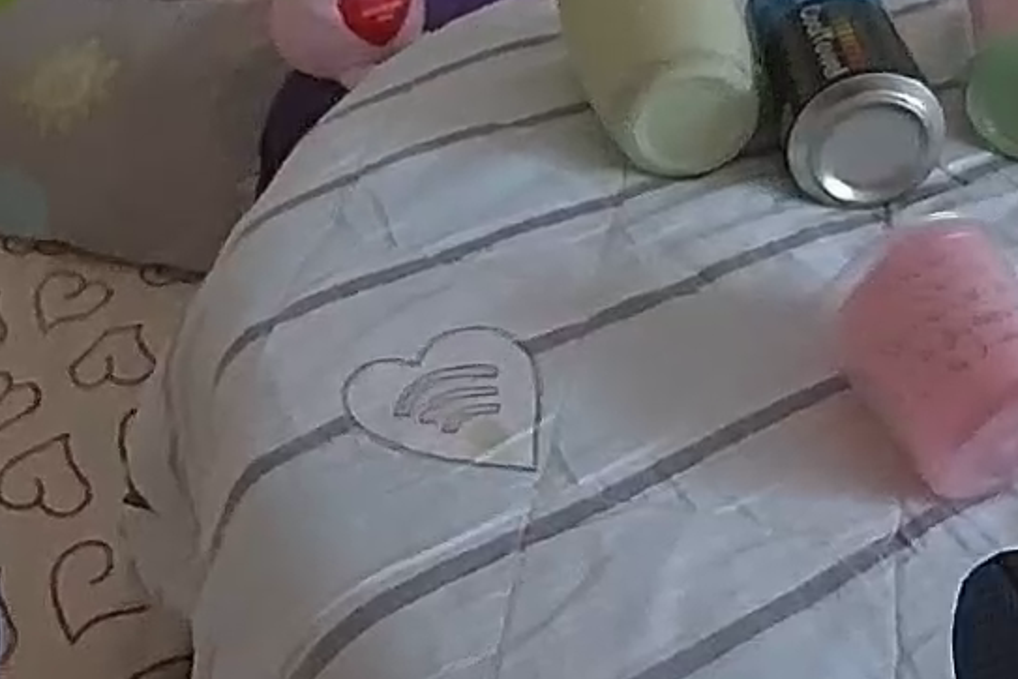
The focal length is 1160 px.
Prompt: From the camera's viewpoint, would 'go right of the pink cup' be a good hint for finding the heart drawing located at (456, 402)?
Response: No.

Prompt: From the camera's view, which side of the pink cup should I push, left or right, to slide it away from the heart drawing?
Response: Left.

